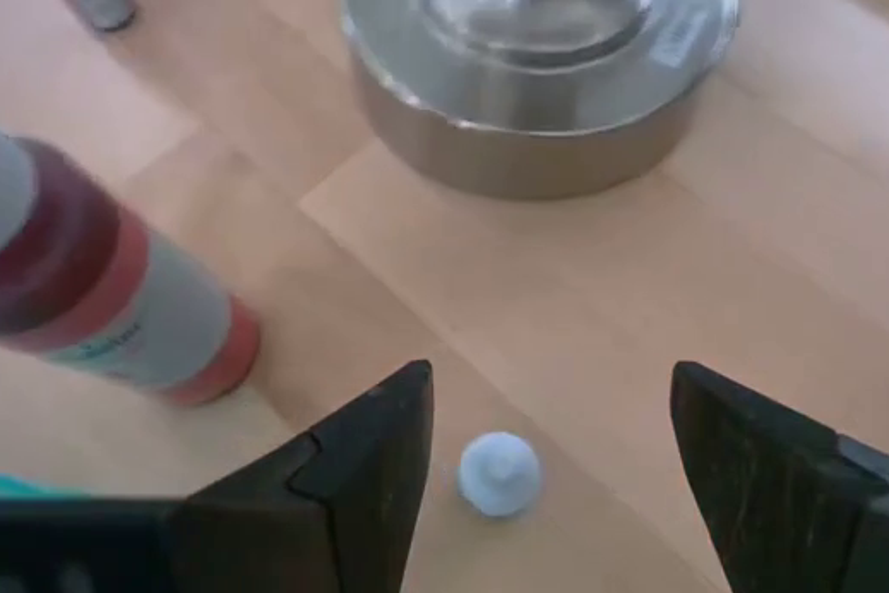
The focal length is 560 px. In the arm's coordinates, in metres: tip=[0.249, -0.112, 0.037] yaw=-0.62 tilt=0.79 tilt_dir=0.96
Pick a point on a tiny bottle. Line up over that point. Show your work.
Tiny bottle: pixel (81, 290)
Spot straight below the gripper: (539, 449)
Gap right in the picture ~ -0.084 m
Gap up in the picture ~ 0.014 m
Picture right, in the arm's axes = (cos(yaw), sin(yaw)) = (cos(-0.62), sin(-0.62)) = (0.814, -0.581)
Picture up, in the arm's axes = (-sin(yaw), cos(yaw)) = (0.581, 0.814)
Move = gap right * picture right + gap up * picture up = -0.084 * (0.814, -0.581) + 0.014 * (0.581, 0.814) = (-0.060, 0.060) m
Target = tip + move = (0.249, -0.112) + (-0.060, 0.060) = (0.189, -0.052) m
Distance to move = sqrt((-0.060)**2 + 0.060**2) = 0.085 m
Already lined up (within 0.02 m)? 0.085 >= 0.02, so no
